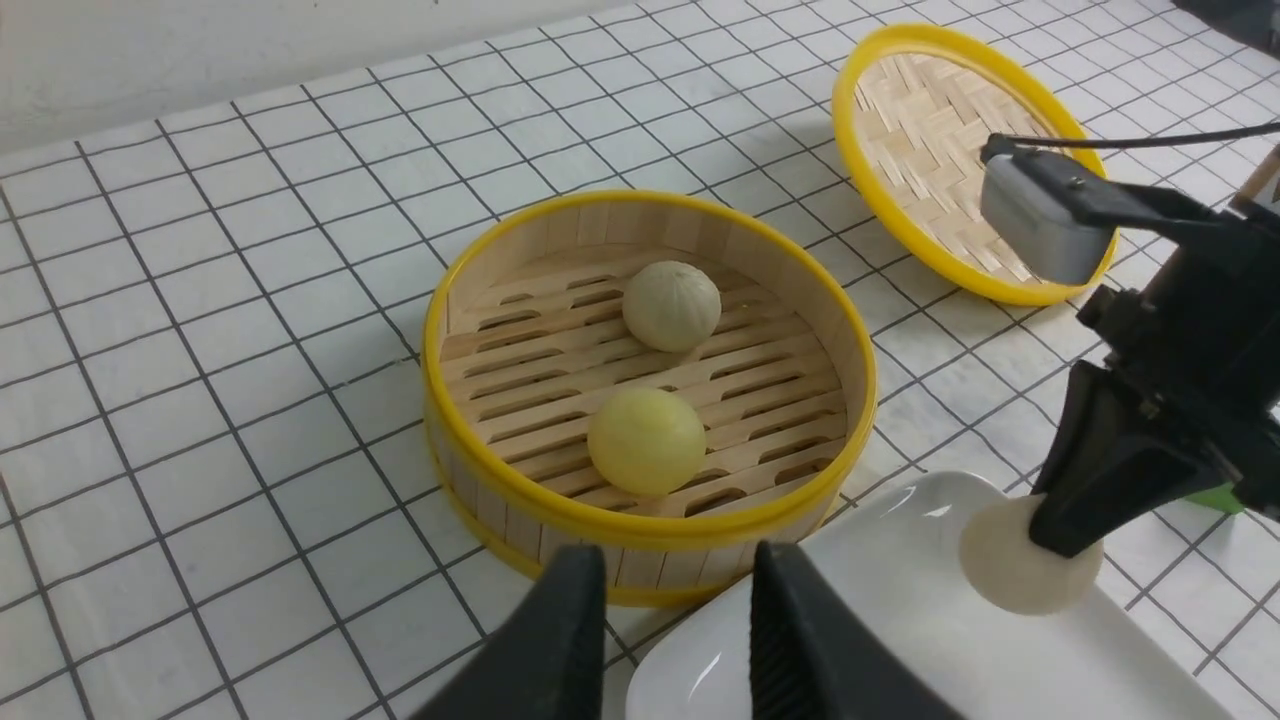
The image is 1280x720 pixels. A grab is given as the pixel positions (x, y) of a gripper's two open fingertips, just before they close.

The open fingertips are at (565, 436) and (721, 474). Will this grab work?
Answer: Yes

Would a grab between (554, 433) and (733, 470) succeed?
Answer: Yes

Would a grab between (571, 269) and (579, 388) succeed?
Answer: No

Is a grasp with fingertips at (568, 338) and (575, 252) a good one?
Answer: No

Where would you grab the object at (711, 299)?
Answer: [[600, 319], [737, 323]]

